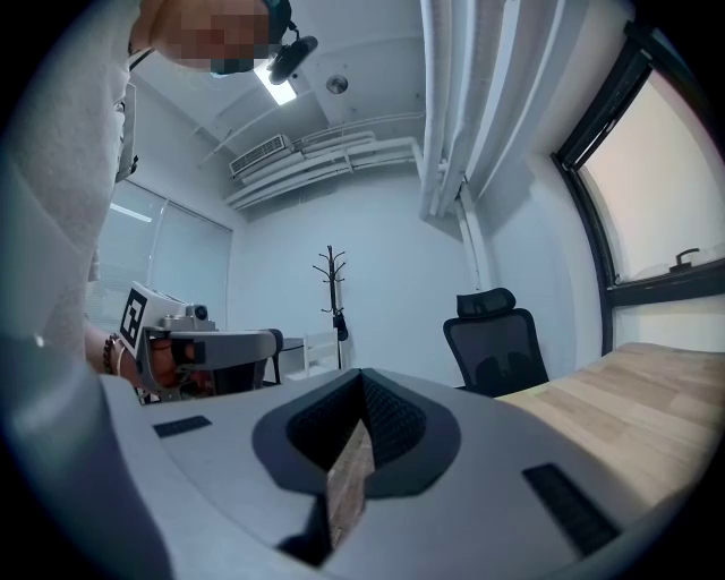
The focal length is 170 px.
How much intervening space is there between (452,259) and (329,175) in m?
1.805

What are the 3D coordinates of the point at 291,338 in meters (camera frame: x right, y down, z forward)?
(-0.852, 0.671, 1.897)

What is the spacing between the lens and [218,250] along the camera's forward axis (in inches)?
76.88

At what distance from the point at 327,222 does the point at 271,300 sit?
4.144ft

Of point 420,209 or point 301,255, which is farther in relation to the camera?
point 301,255

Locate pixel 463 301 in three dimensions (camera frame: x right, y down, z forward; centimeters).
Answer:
(55.5, 10.9, 85.4)

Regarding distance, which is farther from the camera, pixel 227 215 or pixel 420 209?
pixel 227 215

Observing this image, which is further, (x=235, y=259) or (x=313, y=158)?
(x=235, y=259)

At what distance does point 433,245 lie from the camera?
1757mm

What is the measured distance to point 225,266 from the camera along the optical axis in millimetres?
2079

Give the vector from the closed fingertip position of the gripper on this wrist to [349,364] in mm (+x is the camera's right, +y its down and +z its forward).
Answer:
(-142, 858, 1670)

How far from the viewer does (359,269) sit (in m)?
1.887

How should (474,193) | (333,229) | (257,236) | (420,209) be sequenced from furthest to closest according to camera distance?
(257,236) > (333,229) > (420,209) > (474,193)

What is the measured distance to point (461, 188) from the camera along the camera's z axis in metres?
1.284

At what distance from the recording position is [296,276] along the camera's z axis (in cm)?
204.9

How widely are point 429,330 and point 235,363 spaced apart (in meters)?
1.768

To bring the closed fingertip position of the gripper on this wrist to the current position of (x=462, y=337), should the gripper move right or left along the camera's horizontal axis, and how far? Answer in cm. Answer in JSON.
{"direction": "right", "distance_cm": 50.8}

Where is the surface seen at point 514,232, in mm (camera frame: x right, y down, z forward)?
(1073, -349, 943)

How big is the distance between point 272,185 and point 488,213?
2640 mm

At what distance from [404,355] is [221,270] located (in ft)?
8.635

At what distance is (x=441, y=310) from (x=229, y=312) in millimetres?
2759

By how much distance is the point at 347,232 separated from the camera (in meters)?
2.002

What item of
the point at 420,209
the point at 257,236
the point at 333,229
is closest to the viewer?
the point at 420,209

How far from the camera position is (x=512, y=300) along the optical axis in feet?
2.465

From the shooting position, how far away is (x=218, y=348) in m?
0.105

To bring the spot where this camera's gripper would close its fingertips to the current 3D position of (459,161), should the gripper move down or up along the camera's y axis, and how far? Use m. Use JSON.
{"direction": "up", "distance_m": 0.918}

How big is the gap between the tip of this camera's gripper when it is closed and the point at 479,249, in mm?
1469
